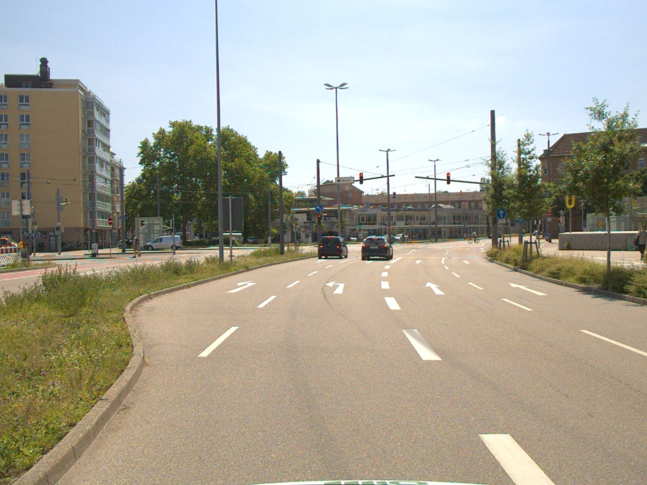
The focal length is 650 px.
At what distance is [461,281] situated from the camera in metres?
23.4

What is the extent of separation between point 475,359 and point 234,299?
914cm

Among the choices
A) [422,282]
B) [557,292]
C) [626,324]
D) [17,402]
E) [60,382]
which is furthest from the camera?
[422,282]

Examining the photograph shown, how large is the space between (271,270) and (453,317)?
17.5 meters

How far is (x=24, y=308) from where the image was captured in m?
13.2

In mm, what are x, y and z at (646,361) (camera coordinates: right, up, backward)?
(4123, -1450, -8242)

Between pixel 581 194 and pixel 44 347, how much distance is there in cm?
1685

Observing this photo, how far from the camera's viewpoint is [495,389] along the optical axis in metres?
6.78

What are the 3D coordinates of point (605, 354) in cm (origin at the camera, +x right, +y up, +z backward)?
(384, -145, -877)

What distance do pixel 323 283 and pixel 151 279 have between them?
5.89 meters

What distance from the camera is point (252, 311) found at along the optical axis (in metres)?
13.9

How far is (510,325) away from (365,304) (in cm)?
440

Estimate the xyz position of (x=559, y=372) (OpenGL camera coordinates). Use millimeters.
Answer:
(2742, -1434, -7506)

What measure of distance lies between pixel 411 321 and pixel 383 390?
580cm

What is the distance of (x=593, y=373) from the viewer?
296 inches

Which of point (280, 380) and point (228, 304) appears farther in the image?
point (228, 304)

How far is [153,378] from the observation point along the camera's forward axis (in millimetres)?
7258

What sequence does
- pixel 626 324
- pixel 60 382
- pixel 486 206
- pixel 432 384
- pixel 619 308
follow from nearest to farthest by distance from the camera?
pixel 60 382 → pixel 432 384 → pixel 626 324 → pixel 619 308 → pixel 486 206

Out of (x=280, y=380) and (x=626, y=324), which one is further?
(x=626, y=324)

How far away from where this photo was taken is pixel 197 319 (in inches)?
492

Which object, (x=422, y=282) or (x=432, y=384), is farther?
(x=422, y=282)

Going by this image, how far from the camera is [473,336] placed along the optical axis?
10.4m

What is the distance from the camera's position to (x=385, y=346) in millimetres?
9421
